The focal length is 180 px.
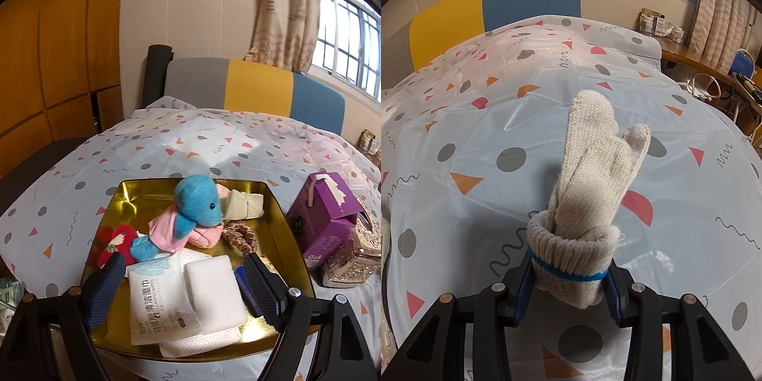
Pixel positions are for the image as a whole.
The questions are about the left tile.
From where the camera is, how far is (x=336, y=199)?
183 mm

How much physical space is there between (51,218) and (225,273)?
14.26 inches

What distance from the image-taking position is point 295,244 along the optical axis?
0.711ft

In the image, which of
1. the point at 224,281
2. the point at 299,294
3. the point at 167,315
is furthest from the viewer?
the point at 224,281

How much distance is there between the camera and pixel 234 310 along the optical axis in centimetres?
17.2

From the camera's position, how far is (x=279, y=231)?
265 mm

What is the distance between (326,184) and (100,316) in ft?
0.97

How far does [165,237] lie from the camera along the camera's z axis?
22.1cm

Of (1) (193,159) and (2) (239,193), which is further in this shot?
(1) (193,159)

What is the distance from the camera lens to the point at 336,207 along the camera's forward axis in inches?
6.89

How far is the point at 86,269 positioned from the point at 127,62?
5.141ft

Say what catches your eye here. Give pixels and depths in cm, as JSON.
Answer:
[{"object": "gold tray", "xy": [279, 216], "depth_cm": 27.0}, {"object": "purple box", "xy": [326, 216], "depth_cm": 17.9}, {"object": "plush", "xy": [194, 205], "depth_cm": 21.5}, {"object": "wipes pack", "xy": [156, 305], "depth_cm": 16.7}, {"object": "tabletop", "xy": [186, 146], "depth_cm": 52.4}]

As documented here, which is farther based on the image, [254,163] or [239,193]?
[254,163]

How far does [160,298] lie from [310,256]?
0.22 meters

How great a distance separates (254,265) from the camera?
92 mm

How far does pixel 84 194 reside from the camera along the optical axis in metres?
0.37

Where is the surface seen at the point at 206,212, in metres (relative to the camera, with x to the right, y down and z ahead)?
(0.020, 0.027, 0.223)

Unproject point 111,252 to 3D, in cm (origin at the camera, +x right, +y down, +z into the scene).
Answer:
(-10.1, 7.8, 20.3)
